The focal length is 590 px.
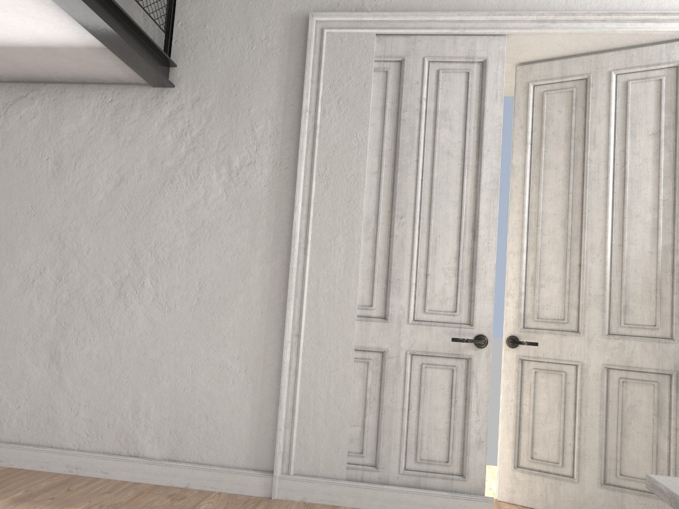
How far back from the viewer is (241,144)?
144 inches

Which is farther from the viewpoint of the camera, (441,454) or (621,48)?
(621,48)

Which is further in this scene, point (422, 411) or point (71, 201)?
point (71, 201)

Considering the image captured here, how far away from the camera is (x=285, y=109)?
3.65 m

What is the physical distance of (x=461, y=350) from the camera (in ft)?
11.1

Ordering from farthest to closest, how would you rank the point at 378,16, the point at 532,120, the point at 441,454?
the point at 532,120 → the point at 378,16 → the point at 441,454

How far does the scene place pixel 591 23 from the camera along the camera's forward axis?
3438mm

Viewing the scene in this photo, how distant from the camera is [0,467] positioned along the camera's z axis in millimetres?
3615

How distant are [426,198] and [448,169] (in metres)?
0.22

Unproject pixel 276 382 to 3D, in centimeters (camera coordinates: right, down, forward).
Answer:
(-37, 73, 349)

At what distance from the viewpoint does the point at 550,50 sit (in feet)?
12.1

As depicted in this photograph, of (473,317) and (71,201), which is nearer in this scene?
(473,317)

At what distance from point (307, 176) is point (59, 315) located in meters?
1.80

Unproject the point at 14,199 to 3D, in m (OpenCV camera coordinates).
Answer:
(-2.12, -0.39, 3.84)

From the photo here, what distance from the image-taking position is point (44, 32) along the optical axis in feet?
10.2

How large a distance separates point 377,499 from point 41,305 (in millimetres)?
2397

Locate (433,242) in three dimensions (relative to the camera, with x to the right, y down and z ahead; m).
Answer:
(0.56, -0.10, 3.48)

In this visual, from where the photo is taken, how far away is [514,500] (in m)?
3.60

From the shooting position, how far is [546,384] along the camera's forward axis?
360 centimetres

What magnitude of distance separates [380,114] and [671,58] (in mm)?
1712

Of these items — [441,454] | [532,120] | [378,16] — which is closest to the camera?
[441,454]

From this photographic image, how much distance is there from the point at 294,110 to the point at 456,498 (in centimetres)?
246

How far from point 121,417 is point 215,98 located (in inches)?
81.2
